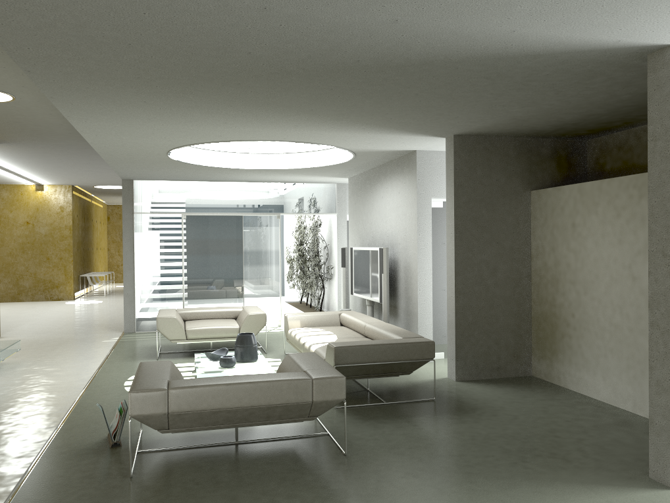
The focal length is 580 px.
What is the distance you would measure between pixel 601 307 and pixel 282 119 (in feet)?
11.5

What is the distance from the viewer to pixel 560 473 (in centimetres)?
383

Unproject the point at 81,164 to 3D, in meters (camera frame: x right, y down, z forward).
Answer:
(-5.49, -1.88, 12.65)

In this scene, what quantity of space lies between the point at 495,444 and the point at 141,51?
3680 millimetres

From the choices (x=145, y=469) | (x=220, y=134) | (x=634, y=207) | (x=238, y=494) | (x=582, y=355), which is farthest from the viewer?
(x=220, y=134)

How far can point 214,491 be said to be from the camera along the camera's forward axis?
11.8 feet

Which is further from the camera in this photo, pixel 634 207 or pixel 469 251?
pixel 469 251

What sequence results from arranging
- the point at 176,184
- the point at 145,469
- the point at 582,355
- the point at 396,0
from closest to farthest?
the point at 396,0
the point at 145,469
the point at 582,355
the point at 176,184

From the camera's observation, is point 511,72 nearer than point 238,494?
No

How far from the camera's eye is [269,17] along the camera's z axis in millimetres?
3040

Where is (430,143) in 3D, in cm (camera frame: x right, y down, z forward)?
(114, -128, 694)

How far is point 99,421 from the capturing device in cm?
507

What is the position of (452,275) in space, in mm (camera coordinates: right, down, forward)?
(1297, 265, 6444)

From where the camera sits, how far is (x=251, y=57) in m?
3.69

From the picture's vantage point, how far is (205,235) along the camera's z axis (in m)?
10.6

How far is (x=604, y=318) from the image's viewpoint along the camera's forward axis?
216 inches

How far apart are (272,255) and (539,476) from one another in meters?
7.66

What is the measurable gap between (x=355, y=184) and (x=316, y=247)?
6.87 feet

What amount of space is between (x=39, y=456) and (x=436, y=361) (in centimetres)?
473

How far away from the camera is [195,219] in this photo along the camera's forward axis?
415 inches

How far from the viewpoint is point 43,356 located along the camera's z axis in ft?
26.7

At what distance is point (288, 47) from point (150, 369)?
2579 millimetres

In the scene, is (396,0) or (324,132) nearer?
(396,0)
